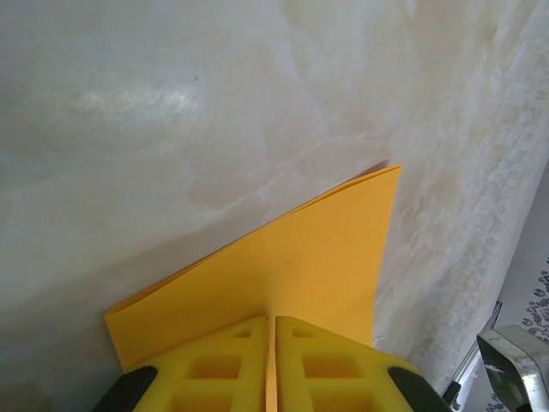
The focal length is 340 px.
Tell me which of pixel (72, 360) and pixel (282, 312) sits nearer to the lens. Reply in plain English. Answer: Between pixel (72, 360) and pixel (282, 312), the one more in the foreground is pixel (72, 360).
Find the depth of pixel (84, 137). In millimetres, please. Roughly is fine. Reply in plain English. Answer: The camera is separated from pixel (84, 137) by 48 mm.
what depth is pixel (240, 354) at
In millimetres, please. Roughly is fine. Reply in plain English. Answer: The camera's distance to pixel (240, 354) comes out to 70 mm.
